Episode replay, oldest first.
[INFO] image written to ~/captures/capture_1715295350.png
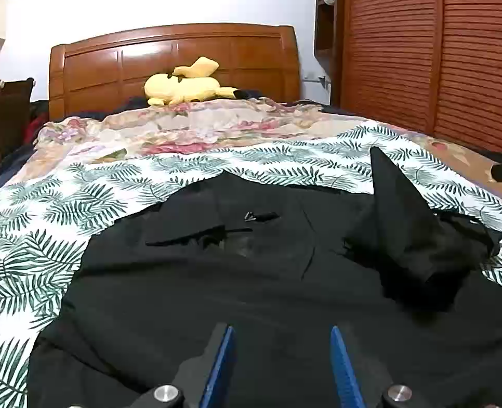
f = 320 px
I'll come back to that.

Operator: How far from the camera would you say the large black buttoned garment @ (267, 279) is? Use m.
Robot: 0.31 m.
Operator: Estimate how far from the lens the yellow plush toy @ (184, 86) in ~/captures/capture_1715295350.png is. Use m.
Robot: 1.53 m.
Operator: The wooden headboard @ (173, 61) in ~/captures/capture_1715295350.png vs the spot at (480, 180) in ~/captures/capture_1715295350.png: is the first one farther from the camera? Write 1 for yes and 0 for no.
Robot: 1
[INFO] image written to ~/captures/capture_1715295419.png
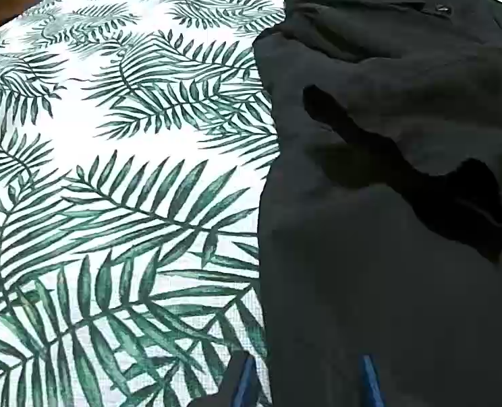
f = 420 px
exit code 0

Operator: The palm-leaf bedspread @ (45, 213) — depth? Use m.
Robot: 0.20 m.
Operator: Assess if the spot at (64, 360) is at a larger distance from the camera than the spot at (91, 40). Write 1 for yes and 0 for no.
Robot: 0
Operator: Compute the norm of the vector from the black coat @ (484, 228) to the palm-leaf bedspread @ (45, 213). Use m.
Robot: 0.21 m.
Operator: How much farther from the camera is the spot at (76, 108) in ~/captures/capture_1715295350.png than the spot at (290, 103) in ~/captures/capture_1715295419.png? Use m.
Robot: 1.26 m.
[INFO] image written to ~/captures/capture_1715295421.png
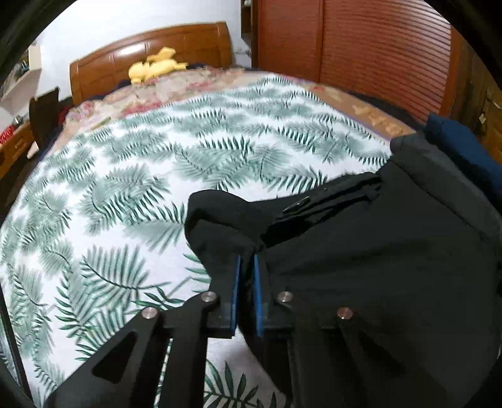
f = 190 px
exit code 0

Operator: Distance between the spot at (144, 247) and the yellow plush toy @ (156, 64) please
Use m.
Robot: 1.52 m.
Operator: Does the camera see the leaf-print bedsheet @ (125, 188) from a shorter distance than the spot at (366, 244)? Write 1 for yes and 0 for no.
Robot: 0
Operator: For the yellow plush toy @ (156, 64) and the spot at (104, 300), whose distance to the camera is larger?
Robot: The yellow plush toy @ (156, 64).
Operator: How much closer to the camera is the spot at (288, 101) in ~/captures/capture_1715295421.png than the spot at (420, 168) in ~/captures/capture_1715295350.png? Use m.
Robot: 0.11 m.
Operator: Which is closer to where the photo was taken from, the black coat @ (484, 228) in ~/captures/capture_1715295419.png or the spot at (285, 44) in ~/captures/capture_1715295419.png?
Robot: The black coat @ (484, 228) in ~/captures/capture_1715295419.png.
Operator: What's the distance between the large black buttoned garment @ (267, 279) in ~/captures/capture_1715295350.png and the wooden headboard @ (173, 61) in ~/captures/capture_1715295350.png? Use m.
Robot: 1.65 m.
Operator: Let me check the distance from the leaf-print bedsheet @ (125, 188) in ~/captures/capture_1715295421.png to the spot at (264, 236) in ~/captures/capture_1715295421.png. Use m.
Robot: 0.28 m.
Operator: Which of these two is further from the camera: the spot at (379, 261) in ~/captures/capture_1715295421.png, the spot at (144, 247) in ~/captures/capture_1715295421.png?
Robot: The spot at (144, 247) in ~/captures/capture_1715295421.png.
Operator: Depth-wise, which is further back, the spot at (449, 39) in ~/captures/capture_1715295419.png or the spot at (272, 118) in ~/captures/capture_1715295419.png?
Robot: The spot at (449, 39) in ~/captures/capture_1715295419.png.
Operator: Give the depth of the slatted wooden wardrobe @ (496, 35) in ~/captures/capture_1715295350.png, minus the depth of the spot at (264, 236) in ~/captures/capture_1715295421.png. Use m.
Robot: 0.52 m.
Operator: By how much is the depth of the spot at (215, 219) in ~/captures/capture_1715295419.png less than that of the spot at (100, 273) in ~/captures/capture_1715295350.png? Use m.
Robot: 0.11 m.
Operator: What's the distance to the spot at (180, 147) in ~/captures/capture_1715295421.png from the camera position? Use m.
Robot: 0.37 m.
